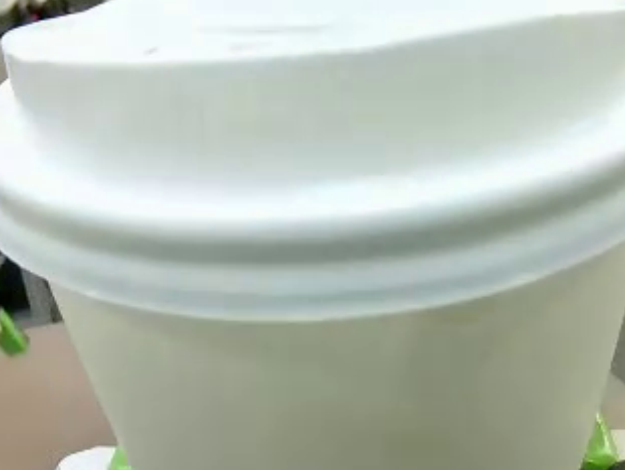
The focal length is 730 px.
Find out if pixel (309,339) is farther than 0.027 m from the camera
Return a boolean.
true
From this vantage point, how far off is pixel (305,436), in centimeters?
7.2 cm
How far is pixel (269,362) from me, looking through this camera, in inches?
2.6 in
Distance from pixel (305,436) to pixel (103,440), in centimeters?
77.2 cm
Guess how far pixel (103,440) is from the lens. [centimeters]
77.8 cm
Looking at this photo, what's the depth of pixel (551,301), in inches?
2.7 in
